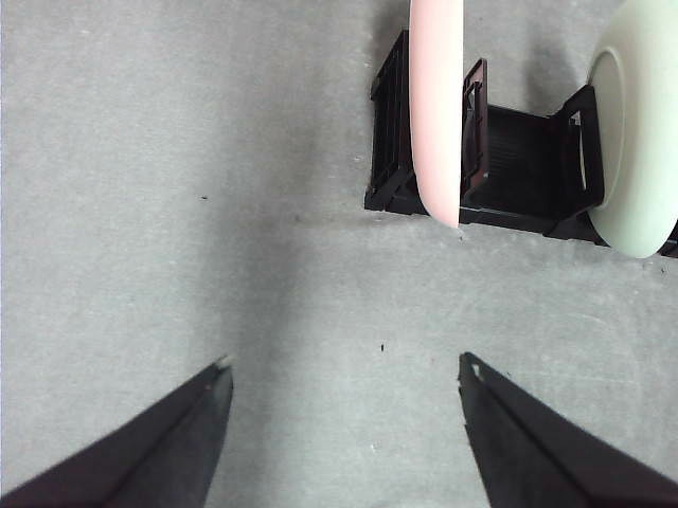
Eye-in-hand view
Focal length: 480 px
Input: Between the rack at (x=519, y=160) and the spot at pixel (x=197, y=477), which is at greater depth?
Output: rack at (x=519, y=160)
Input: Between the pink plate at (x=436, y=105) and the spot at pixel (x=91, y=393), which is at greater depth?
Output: spot at pixel (x=91, y=393)
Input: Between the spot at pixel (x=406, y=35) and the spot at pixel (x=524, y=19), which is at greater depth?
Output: spot at pixel (x=524, y=19)
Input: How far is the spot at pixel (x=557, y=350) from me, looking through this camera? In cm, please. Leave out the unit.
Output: 41.1
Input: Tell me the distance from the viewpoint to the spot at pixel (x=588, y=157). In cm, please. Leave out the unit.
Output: 38.6
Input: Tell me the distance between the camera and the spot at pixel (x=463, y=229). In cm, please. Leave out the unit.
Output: 42.1
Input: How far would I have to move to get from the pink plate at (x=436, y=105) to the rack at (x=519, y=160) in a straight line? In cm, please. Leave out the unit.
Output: 22.2
